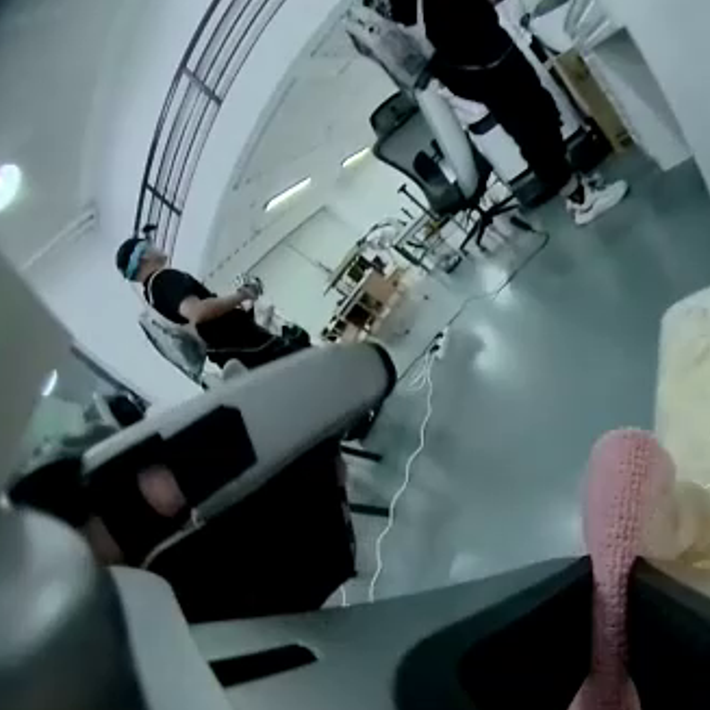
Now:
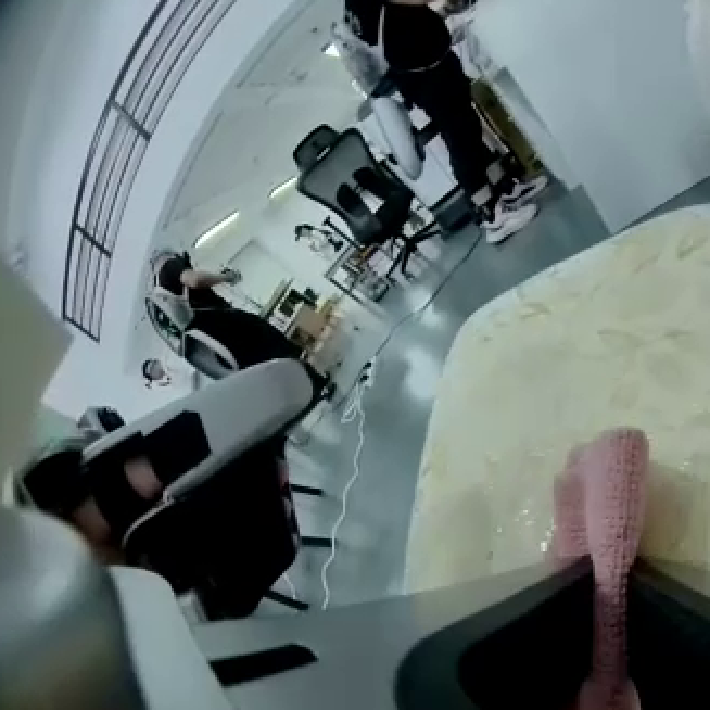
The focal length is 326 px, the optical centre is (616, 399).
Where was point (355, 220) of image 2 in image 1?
[431, 188]
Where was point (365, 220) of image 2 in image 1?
[443, 189]
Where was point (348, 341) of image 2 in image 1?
[417, 310]
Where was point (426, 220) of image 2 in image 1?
[503, 194]
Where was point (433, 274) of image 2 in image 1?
[508, 251]
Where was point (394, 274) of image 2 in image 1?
[467, 247]
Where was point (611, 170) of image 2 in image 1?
out of view
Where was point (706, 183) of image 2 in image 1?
out of view
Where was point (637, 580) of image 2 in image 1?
on the gripper
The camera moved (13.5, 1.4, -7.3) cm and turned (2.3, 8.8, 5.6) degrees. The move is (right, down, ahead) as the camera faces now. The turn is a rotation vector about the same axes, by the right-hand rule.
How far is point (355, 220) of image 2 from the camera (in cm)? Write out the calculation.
Match in image 1: (431, 188)
Lens distortion: too large to triangulate
Depth by eye: about 163.8 cm
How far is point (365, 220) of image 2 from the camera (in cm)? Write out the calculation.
Match in image 1: (443, 189)
Lens distortion: too large to triangulate
Depth by eye: about 166.2 cm
